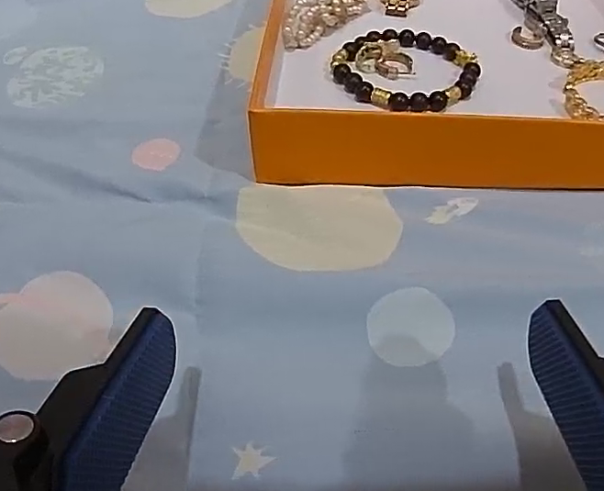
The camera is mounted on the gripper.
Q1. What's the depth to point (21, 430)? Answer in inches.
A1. Point (21, 430) sits 2.9in from the camera.

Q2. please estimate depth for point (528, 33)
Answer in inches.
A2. From where the picture was taken, point (528, 33) is about 10.4in away.

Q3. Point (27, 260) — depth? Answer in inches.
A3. From the look of it, point (27, 260) is 7.0in from the camera.

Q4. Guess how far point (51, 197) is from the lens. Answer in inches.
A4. The depth of point (51, 197) is 7.7in.

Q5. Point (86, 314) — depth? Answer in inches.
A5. From where the picture was taken, point (86, 314) is about 6.5in away.

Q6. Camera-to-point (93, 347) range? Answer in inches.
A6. Measured from the camera, point (93, 347) is 6.2in away.

